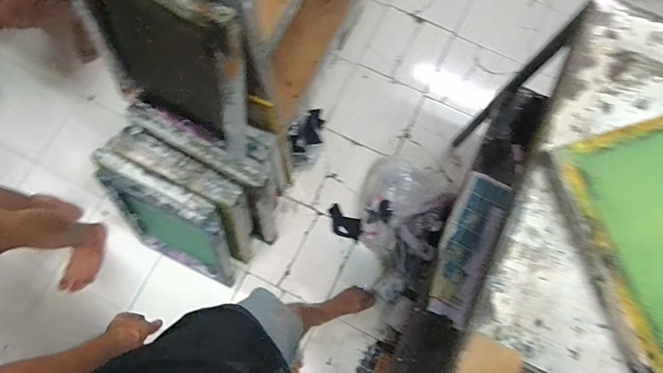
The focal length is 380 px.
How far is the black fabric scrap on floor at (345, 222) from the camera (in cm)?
141.0
